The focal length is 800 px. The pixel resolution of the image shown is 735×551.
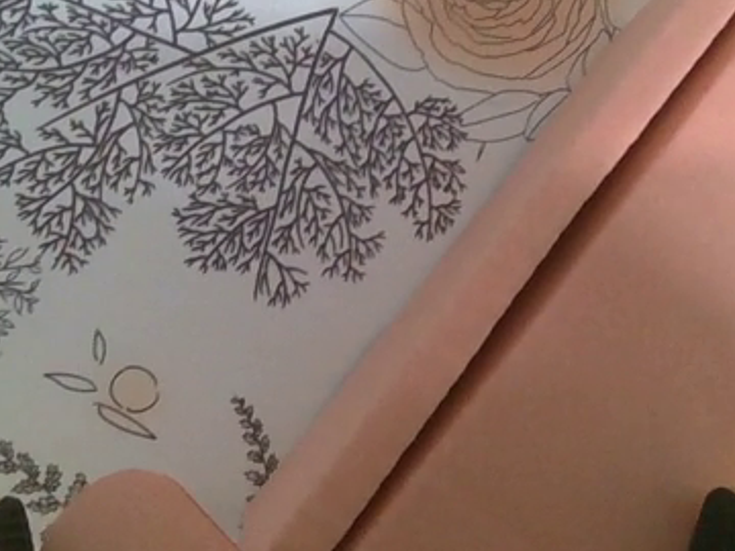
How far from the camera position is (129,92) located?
0.401 ft

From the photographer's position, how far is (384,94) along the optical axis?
12.8 cm

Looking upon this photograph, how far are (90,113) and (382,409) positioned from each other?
0.219 ft

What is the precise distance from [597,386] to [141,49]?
0.08 metres

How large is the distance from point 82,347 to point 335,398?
0.04 meters

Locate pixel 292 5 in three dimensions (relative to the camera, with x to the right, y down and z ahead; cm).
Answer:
(-1.2, -4.3, 12.6)

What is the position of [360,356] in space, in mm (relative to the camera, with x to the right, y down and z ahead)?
(-1, 13, 128)

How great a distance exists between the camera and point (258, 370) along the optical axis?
0.413 ft

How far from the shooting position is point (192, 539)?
9.6cm

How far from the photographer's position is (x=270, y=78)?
0.12m

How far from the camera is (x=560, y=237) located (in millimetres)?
97

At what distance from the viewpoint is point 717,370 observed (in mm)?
96

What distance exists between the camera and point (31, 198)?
0.395 feet

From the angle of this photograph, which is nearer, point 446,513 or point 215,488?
point 446,513

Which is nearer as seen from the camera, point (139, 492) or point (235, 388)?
point (139, 492)

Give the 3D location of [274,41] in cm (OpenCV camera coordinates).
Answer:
(-1.5, -3.7, 12.5)

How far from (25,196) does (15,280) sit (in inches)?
0.51

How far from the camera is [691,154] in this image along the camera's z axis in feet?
0.31

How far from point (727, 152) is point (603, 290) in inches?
0.90

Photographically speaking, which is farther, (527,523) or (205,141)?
(205,141)

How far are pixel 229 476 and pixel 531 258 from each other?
6.1 cm
